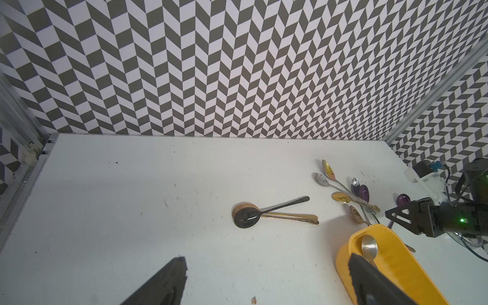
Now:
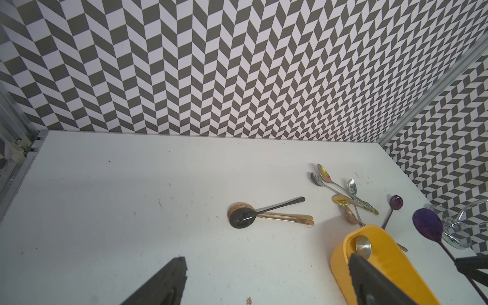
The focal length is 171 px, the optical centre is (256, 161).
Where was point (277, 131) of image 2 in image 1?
[280, 130]
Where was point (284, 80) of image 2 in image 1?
[287, 79]
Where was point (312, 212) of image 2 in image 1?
[317, 211]
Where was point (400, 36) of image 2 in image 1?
[406, 31]
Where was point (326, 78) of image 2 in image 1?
[330, 76]
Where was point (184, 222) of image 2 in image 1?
[189, 222]
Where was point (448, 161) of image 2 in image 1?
[457, 158]
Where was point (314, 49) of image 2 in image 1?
[317, 47]
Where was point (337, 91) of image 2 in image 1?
[341, 88]
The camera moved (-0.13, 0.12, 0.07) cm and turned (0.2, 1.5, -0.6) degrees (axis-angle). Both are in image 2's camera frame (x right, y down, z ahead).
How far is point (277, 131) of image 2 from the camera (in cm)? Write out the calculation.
Match in image 1: (280, 130)
Lens distortion: small
With the camera's turn undone = (280, 130) rotated by (-0.2, -1.5, 0.6) degrees = (276, 131)
Parallax in x = 276 - 277 = -1 px, too small to triangulate
Estimated depth ~ 57.9 cm
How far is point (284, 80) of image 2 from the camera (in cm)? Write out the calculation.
Match in image 1: (287, 79)
Lens distortion: small
With the camera's turn undone = (287, 79) rotated by (-0.2, -1.5, 0.6) degrees = (283, 80)
Parallax in x = 283 - 284 = -1 px, too small to triangulate
Estimated depth ~ 44.9 cm
